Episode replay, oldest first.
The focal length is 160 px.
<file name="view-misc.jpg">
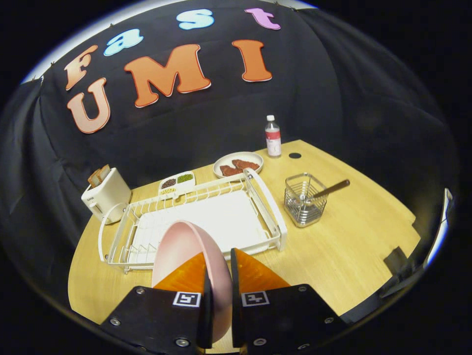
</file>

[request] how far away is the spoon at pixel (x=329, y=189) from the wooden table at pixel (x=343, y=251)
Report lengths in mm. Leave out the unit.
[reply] 148
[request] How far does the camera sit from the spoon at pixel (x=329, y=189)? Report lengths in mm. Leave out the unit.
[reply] 253
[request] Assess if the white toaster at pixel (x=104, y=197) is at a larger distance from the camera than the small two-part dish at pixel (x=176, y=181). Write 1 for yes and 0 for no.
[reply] 0
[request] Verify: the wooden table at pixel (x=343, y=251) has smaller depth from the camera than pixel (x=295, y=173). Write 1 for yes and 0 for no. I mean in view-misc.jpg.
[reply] 1
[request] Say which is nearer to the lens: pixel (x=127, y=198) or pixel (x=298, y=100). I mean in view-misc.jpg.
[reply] pixel (x=127, y=198)
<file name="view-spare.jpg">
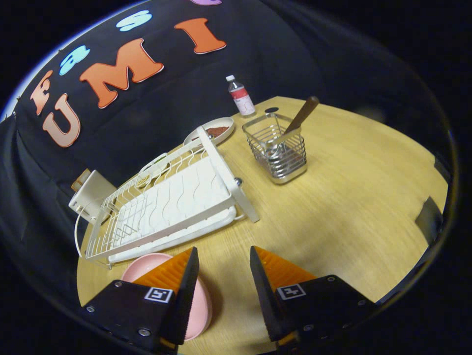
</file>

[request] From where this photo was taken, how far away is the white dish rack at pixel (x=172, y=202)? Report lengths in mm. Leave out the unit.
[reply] 340
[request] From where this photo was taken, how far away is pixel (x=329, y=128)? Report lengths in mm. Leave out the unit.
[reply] 323
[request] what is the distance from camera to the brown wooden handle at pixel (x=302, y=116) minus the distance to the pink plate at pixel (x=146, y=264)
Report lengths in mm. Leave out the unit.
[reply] -43
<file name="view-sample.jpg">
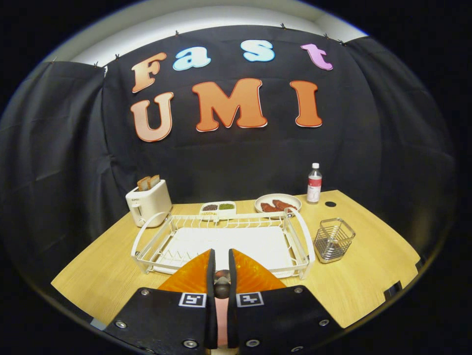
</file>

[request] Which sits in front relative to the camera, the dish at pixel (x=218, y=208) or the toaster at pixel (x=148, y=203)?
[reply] toaster
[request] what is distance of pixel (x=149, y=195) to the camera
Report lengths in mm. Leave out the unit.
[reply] 500
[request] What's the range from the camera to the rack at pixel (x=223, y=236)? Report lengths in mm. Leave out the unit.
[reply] 452
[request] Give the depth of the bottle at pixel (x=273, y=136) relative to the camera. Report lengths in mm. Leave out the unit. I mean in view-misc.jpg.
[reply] 572
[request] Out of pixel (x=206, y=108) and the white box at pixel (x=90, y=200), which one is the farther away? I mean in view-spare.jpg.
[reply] pixel (x=206, y=108)
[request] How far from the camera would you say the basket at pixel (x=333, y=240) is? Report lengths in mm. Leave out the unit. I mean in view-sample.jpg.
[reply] 268
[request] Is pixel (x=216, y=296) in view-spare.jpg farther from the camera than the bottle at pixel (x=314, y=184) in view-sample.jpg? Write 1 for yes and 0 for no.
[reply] 0
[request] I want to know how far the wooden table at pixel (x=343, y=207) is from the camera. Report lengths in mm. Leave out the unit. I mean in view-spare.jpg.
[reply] 179
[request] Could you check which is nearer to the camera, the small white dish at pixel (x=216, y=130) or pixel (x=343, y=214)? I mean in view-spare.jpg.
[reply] pixel (x=343, y=214)
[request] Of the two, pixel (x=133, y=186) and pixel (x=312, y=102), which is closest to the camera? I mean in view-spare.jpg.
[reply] pixel (x=312, y=102)
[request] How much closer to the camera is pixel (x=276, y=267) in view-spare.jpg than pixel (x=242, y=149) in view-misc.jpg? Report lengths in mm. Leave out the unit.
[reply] 670
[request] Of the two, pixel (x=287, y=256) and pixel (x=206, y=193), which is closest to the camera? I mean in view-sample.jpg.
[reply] pixel (x=287, y=256)
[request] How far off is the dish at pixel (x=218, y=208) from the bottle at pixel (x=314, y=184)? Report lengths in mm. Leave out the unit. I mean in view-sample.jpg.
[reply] 408
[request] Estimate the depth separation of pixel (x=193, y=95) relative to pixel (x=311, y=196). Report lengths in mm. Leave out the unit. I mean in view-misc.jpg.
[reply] 293
